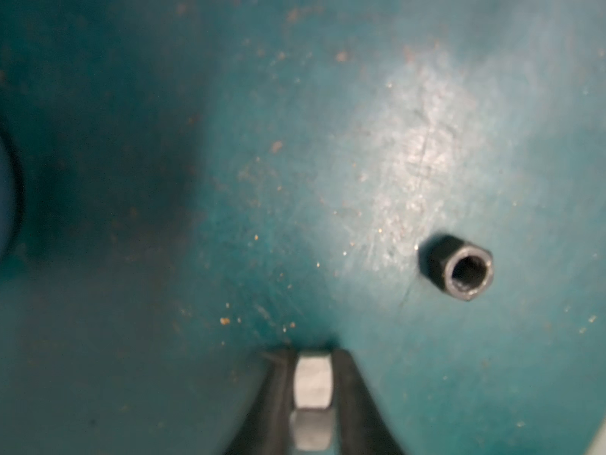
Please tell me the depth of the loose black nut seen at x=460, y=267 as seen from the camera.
Roughly 8.8 centimetres.

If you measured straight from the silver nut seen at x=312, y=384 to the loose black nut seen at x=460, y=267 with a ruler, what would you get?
Just about 6.3 centimetres.

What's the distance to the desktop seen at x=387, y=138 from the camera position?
About 8.1 centimetres.

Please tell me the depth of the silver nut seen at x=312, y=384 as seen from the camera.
Maybe 8.5 centimetres.

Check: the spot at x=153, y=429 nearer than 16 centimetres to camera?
yep

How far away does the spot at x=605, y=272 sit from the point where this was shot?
Close to 9.4 centimetres.

